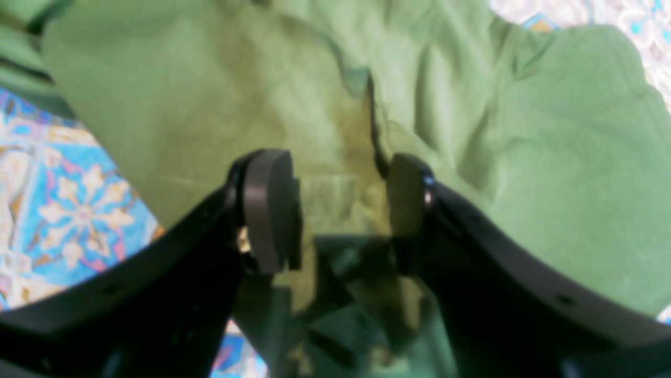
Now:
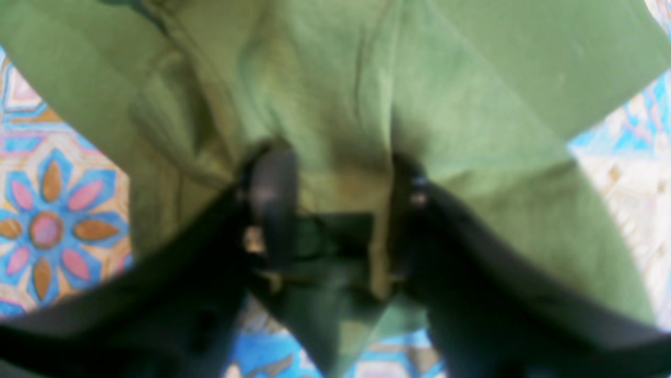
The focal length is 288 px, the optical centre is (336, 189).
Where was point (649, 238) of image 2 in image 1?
out of view
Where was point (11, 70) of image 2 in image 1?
hidden
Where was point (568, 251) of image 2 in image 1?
out of view
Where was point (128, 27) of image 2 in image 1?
hidden
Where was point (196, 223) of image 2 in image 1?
on the gripper
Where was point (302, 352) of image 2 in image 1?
out of view
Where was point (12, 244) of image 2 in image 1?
out of view
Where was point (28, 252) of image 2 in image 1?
out of view
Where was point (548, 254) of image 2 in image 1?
out of view
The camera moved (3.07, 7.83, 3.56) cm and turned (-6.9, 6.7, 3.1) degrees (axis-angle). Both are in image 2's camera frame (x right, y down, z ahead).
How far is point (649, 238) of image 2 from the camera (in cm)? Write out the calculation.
In image 1: out of view, so can't triangulate
Depth by eye ≈ 14.1 cm
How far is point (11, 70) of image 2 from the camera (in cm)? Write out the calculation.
In image 1: hidden, so can't triangulate
Depth by eye ≈ 12.0 cm
